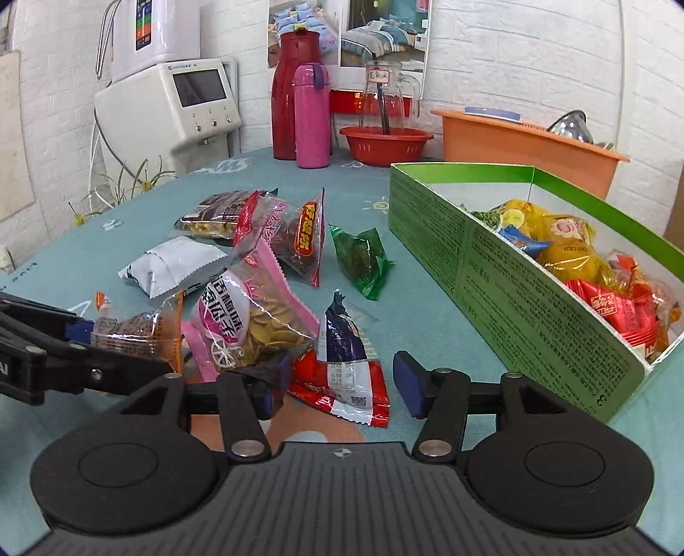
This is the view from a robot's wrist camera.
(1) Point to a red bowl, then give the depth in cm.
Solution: (385, 143), 52.5 centimetres
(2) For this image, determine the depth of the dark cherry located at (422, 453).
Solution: I can't tell, because I don't see any dark cherry.
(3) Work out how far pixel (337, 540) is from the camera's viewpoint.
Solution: About 3.4 centimetres.
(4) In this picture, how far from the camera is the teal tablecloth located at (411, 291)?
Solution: About 23.6 centimetres.
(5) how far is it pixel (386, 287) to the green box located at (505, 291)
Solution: About 9.8 centimetres.
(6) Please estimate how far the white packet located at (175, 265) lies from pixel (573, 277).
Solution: About 26.4 centimetres.
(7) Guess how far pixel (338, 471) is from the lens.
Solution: About 4.9 centimetres.
